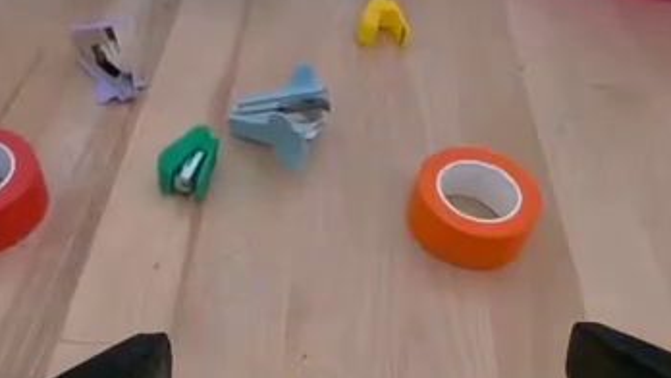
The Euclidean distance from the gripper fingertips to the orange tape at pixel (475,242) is 193 millimeters.
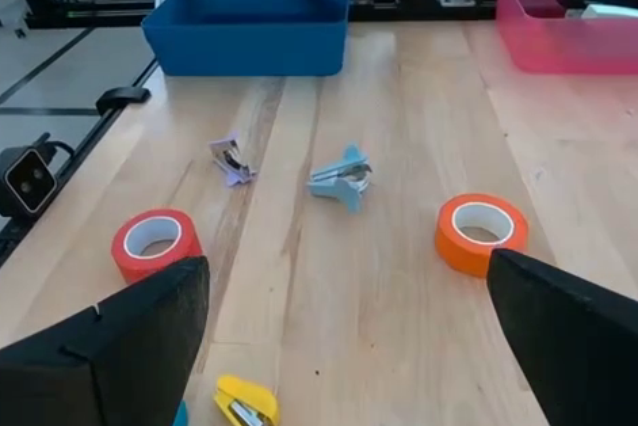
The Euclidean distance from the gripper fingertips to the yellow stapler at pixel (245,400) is 165 millimeters.
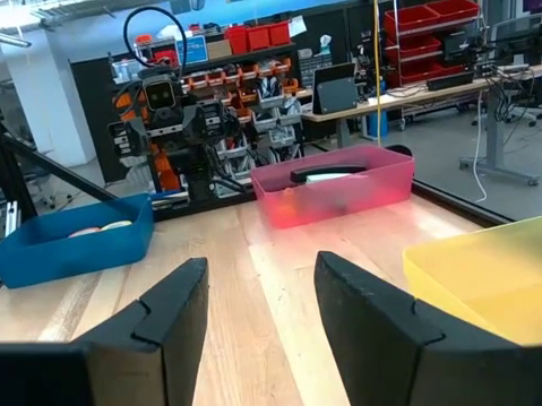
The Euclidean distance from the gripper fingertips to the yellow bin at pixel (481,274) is 342 millimeters.
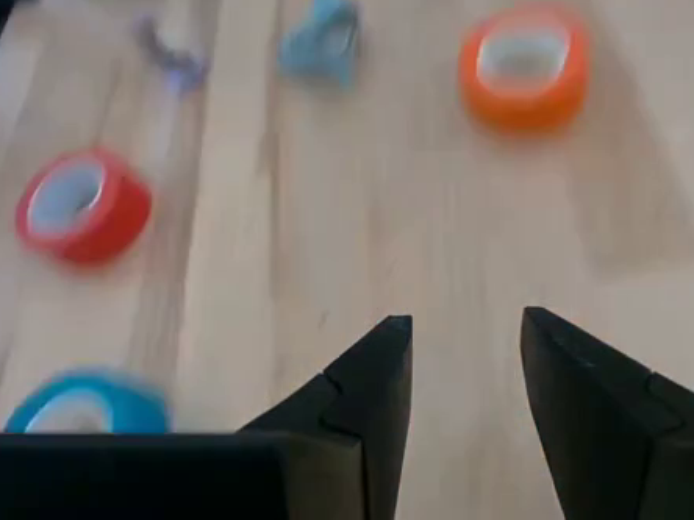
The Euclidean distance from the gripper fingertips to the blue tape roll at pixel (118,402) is 166 millimeters.
